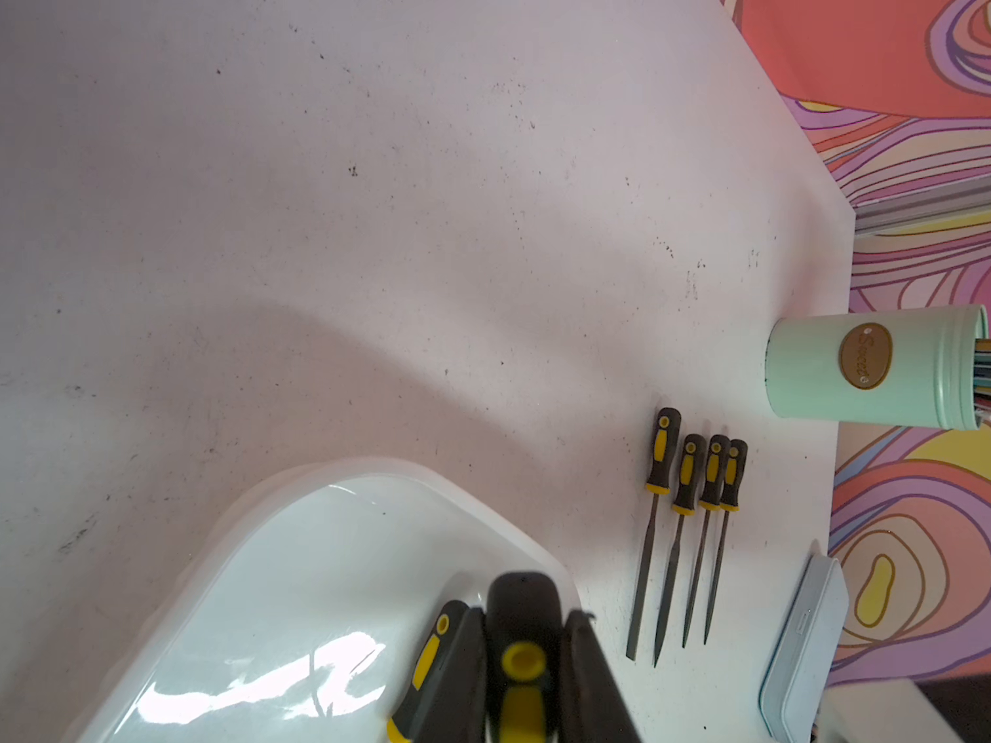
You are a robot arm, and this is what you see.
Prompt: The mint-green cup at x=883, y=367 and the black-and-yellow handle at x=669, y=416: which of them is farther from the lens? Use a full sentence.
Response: Seen from the camera, of the mint-green cup at x=883, y=367 and the black-and-yellow handle at x=669, y=416 the further one is the mint-green cup.

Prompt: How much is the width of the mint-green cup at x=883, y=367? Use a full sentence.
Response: The physical width of the mint-green cup at x=883, y=367 comes out to 9.7cm.

